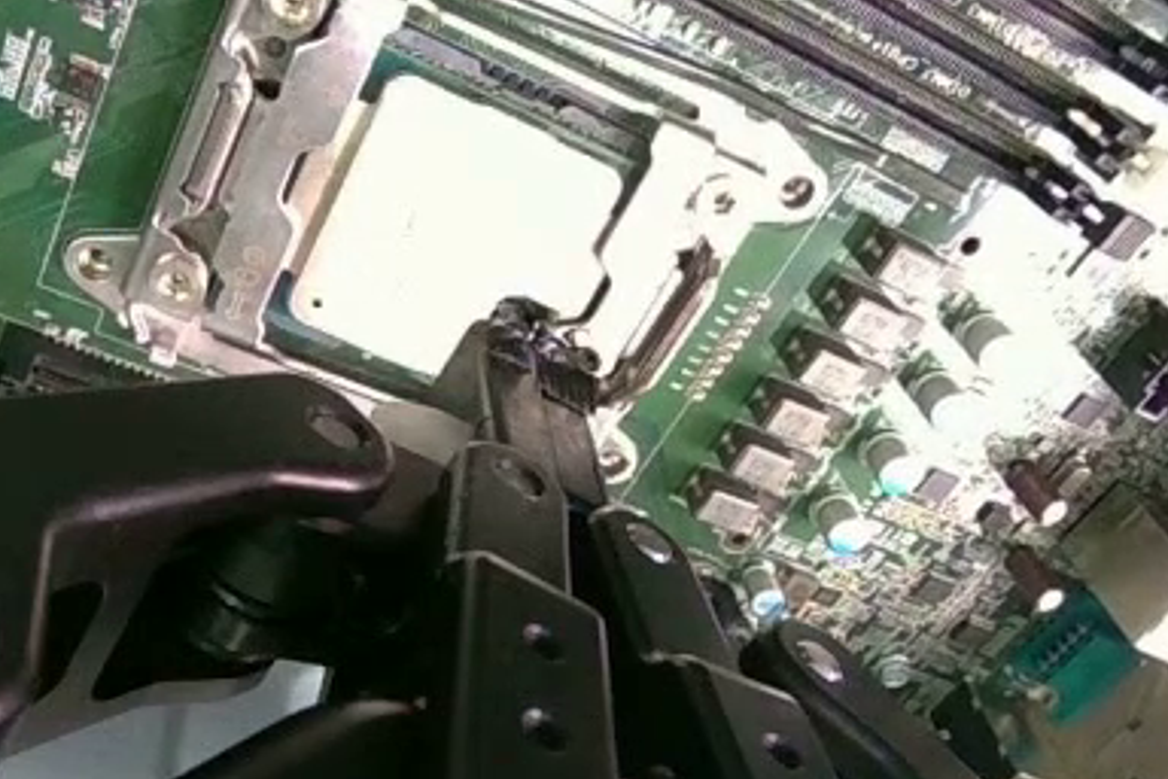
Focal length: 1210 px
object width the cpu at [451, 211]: 4.3 cm.
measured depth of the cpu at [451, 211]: 17.7 cm.
